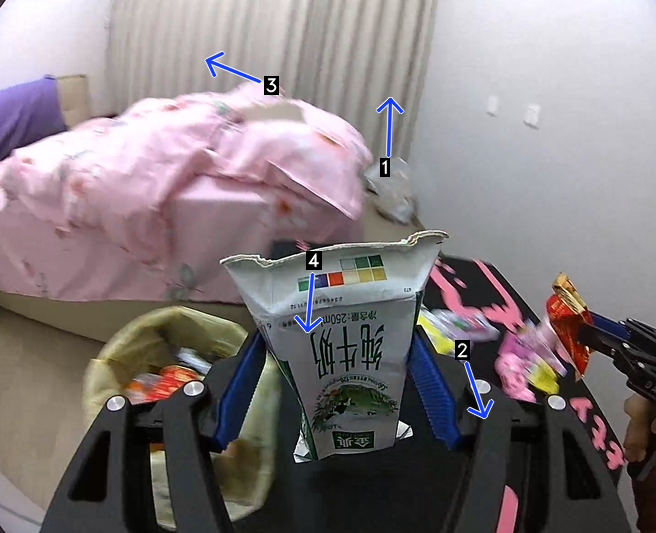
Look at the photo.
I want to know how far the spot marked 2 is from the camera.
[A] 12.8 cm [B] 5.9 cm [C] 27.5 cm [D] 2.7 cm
[B]
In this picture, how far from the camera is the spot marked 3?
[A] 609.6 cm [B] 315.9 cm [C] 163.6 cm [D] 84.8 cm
[C]
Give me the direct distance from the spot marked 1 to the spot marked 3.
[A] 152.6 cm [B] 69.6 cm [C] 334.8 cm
[A]
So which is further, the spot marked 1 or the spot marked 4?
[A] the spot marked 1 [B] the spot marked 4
[A]
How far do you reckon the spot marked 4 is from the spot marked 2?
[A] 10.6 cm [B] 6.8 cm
[B]
